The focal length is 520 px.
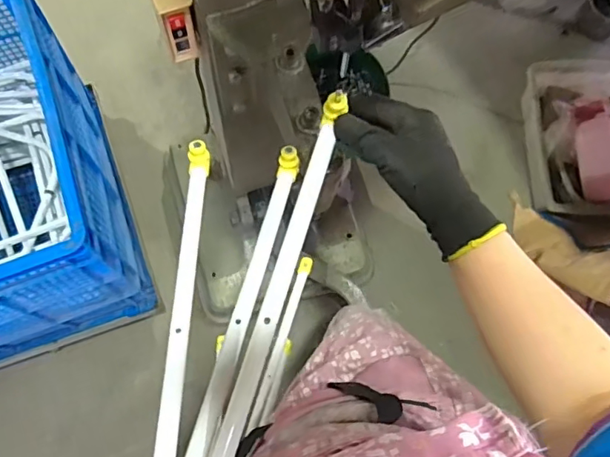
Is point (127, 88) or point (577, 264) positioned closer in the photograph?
point (577, 264)

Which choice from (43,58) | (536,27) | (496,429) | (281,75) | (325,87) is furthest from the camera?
(536,27)

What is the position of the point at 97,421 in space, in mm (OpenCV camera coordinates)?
(-544, 507, 1308)

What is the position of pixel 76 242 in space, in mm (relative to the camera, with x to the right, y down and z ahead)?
(-370, 24, 828)

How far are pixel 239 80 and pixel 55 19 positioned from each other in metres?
1.272

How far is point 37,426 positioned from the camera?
4.222 feet

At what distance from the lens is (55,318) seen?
116.5cm

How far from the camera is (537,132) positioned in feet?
5.443

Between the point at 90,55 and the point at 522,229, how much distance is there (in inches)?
57.17

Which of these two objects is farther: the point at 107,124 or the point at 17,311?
the point at 107,124

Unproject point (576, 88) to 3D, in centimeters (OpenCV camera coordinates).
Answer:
(82.2, -42.1, 166.9)

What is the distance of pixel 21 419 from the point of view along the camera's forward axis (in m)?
1.286

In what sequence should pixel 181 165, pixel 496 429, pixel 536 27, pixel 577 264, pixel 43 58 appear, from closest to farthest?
1. pixel 496 429
2. pixel 43 58
3. pixel 577 264
4. pixel 181 165
5. pixel 536 27

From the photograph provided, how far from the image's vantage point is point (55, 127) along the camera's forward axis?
0.886 metres

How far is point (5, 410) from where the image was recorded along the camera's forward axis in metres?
1.283

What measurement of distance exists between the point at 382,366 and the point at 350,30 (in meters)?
0.461

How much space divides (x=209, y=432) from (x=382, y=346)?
37.7 centimetres

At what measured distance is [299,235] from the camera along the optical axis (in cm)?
43.6

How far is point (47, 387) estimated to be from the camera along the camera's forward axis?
4.268ft

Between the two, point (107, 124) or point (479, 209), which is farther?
point (107, 124)

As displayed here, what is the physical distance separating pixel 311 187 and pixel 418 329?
114.5 cm

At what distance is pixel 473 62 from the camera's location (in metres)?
1.905

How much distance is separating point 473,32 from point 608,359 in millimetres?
1706
